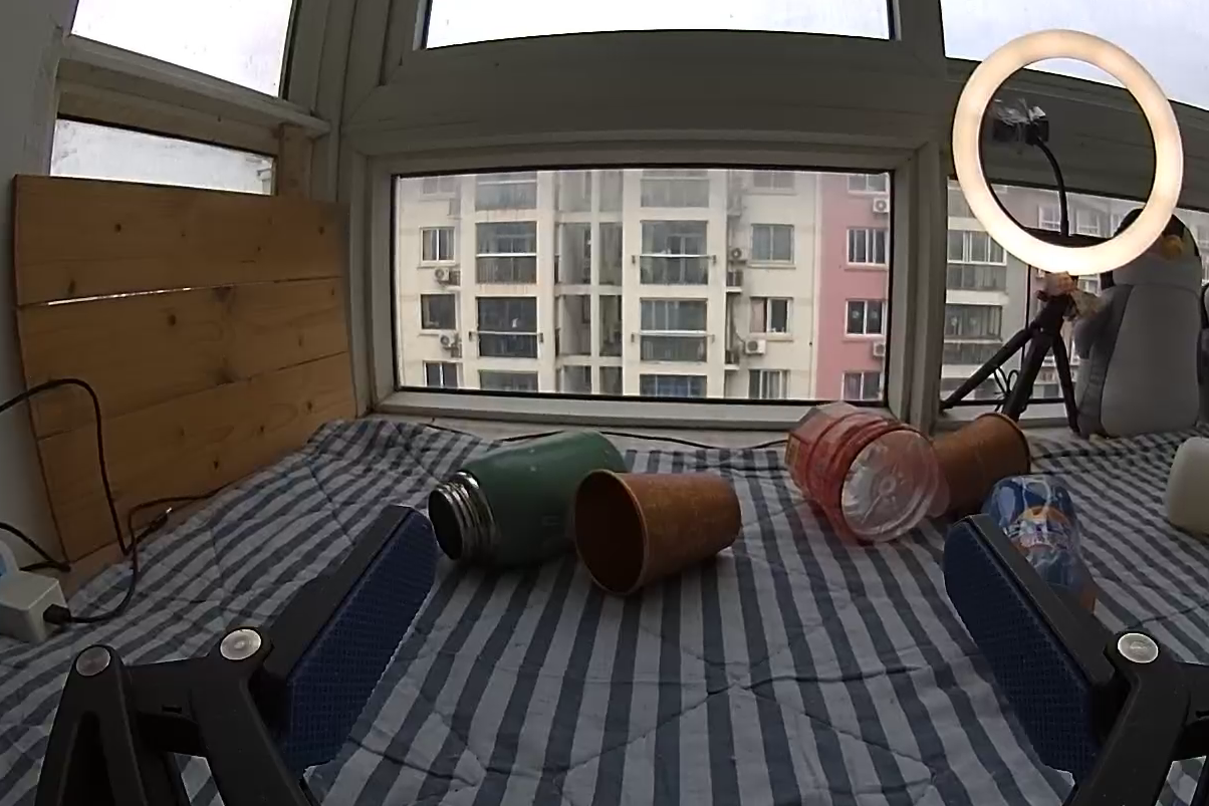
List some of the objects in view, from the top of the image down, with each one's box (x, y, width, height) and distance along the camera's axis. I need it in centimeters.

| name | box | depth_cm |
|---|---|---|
| black tripod | [941, 106, 161, 326] | 59.8 |
| wooden board | [274, 123, 38, 75] | 58.9 |
| penguin plush toy | [1074, 217, 128, 220] | 60.1 |
| clear pink plastic jar | [785, 401, 163, 141] | 39.5 |
| brown wooden cup | [933, 414, 98, 104] | 43.2 |
| green bottle | [428, 432, 198, 135] | 34.5 |
| brown wooden cup | [572, 471, 169, 124] | 37.0 |

